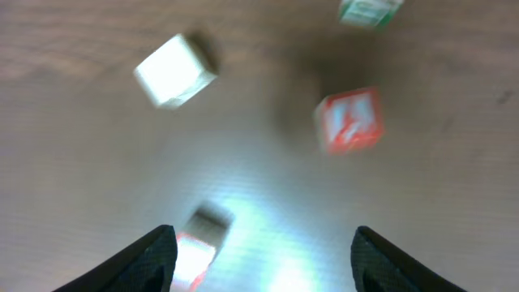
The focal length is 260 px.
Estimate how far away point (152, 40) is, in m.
0.20
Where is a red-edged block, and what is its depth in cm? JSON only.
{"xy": [349, 117], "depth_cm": 15.5}
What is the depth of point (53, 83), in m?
0.21
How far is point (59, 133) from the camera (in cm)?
21.3
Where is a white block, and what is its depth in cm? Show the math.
Pixel: (173, 74)
Edge pixels: (156, 50), (191, 97)
Span in pixels = √((191 - 156)² + (97 - 50)²) = 59 px
Real span ≈ 3.8 cm
Depth = focal length · real span / span in pixels = 260 · 3.8 / 59 = 16.7 cm
